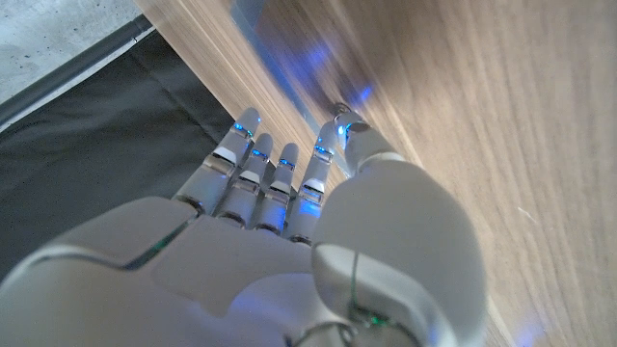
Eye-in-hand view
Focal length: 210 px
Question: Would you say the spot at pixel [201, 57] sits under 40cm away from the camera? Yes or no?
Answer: yes

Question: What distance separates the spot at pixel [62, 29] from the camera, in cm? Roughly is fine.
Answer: 37cm

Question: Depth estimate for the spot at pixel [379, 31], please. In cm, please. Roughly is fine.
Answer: 10cm

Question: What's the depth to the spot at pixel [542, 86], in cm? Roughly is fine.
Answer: 7cm

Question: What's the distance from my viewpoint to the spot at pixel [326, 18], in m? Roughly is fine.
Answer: 0.11m

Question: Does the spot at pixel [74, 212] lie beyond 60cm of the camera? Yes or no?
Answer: no

